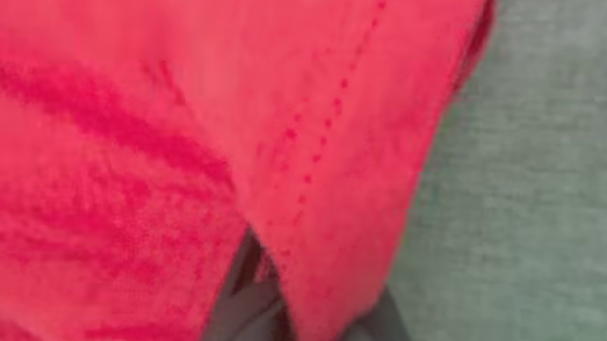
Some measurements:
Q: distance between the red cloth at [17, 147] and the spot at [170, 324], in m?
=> 0.054 metres.
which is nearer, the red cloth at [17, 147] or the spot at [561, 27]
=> The spot at [561, 27].
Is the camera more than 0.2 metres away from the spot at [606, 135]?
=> No.
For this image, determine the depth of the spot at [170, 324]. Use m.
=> 0.115 metres.
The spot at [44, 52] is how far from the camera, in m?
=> 0.121 metres.
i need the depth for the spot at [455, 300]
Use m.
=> 0.108 metres.
